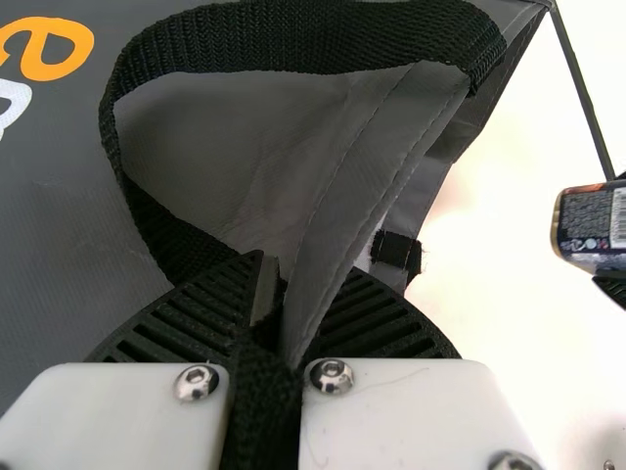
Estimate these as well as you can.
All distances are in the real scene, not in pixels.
So how far is the spot at pixel (517, 124) from the spot at pixel (534, 358)?

Close to 24.9 cm.

So how far is the spot at pixel (601, 18) from the spot at pixel (618, 152)?

Close to 19.2 cm.

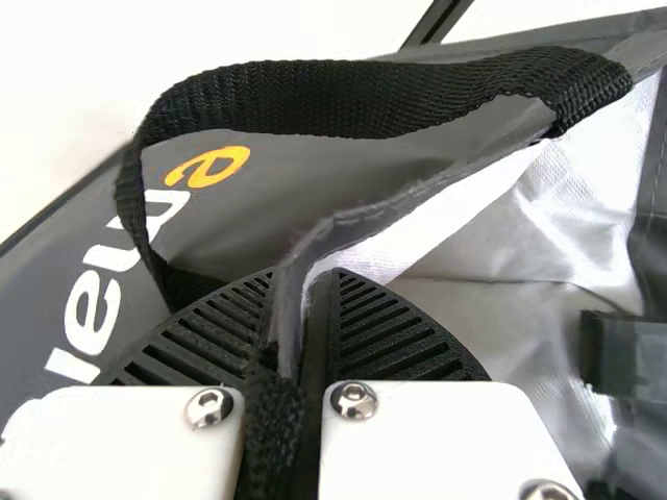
So how far is the spot at pixel (181, 70) from the spot at pixel (85, 117)?

Close to 8.8 cm.

So how far is the spot at pixel (221, 23) from the spot at pixel (266, 50)?

Close to 4.4 cm.

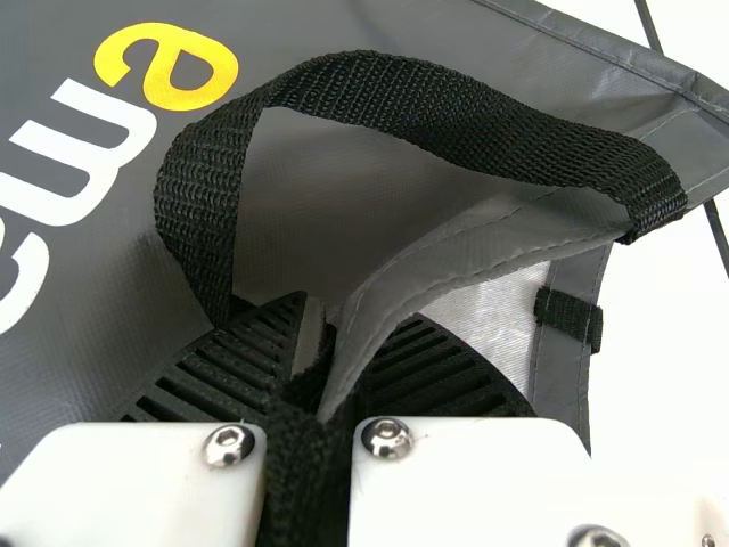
So how far is the spot at pixel (699, 310) from the spot at pixel (652, 423)?

Close to 10.0 cm.

So how far is the spot at pixel (416, 201) from the spot at pixel (707, 393)?

Close to 26.7 cm.

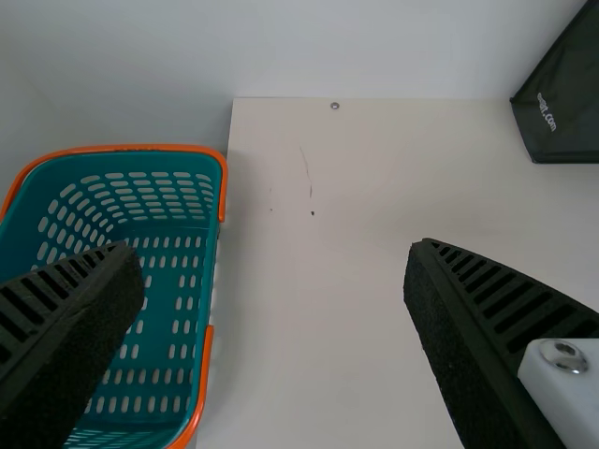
So how far is the spot at pixel (233, 357) from the spot at pixel (339, 103)?

Close to 42.6 cm.

So how far is the spot at pixel (143, 412) from the spot at pixel (128, 44)?

Close to 52.4 cm.

